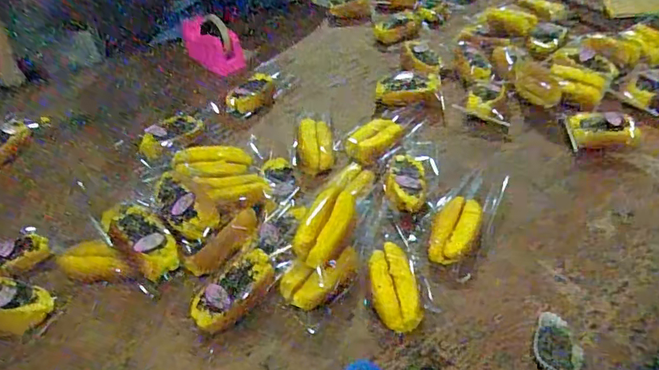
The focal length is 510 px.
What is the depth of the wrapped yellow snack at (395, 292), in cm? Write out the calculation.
Opposite edges: (385, 241), (402, 333)
Actual span: about 12.6 cm
Apparent span = sqrt((402 - 385)^2 + (333 - 241)^2) = 94 px
Distance from the camera = focal length * actual span / apparent span = 510 * 12.6 / 94 = 68.4 cm
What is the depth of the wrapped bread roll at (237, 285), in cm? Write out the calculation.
Opposite edges: (195, 323), (272, 262)
Actual span: about 13.3 cm
Apparent span = sqrt((272 - 195)^2 + (323 - 262)^2) = 98 px
Distance from the camera = focal length * actual span / apparent span = 510 * 13.3 / 98 = 69.2 cm
